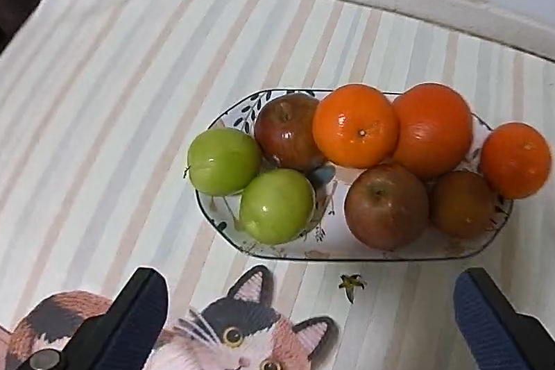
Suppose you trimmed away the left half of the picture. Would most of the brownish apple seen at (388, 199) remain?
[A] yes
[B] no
[A]
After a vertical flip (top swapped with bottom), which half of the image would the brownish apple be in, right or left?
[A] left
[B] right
[B]
